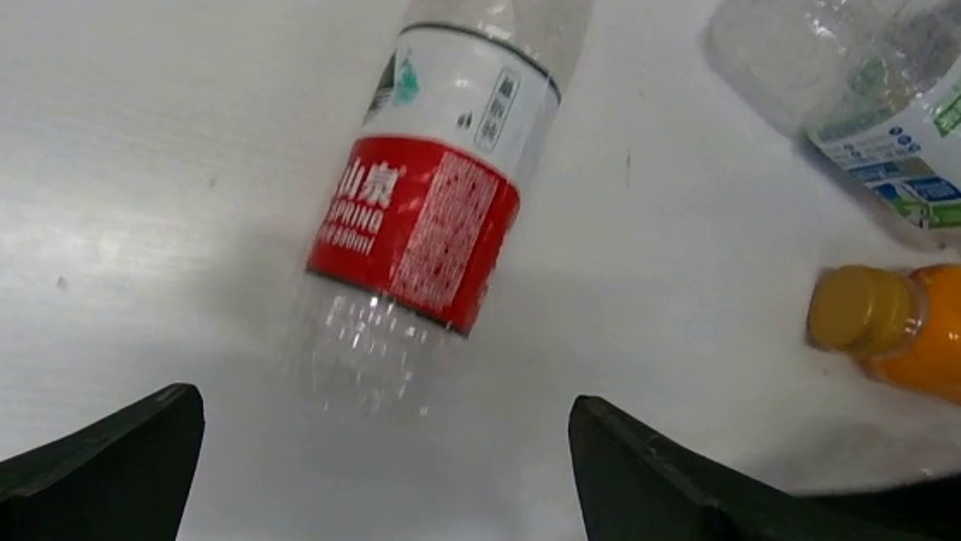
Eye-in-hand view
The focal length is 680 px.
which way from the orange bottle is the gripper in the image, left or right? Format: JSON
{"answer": "left"}
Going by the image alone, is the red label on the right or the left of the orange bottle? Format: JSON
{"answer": "left"}
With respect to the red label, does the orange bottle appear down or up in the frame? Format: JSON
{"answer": "down"}
